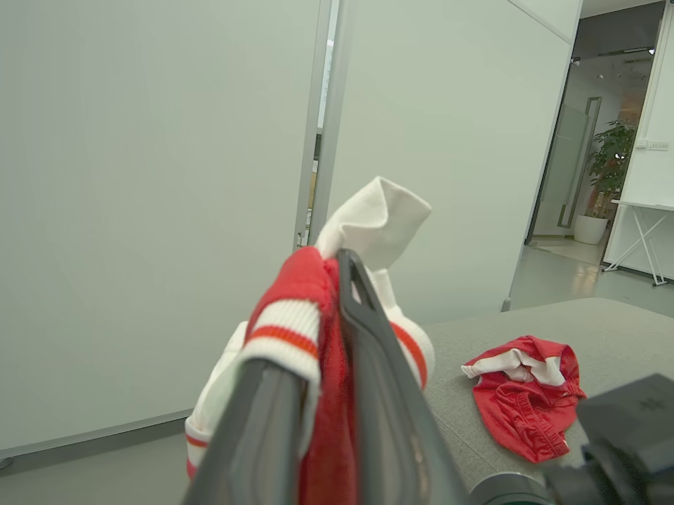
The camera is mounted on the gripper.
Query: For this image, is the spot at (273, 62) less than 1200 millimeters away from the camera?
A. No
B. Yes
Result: B
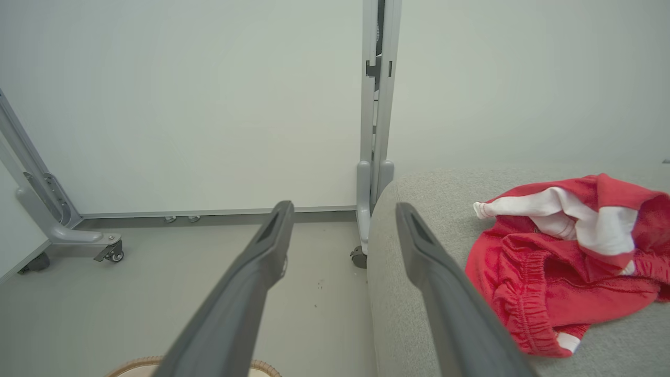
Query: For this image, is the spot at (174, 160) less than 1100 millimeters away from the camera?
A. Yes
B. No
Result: A
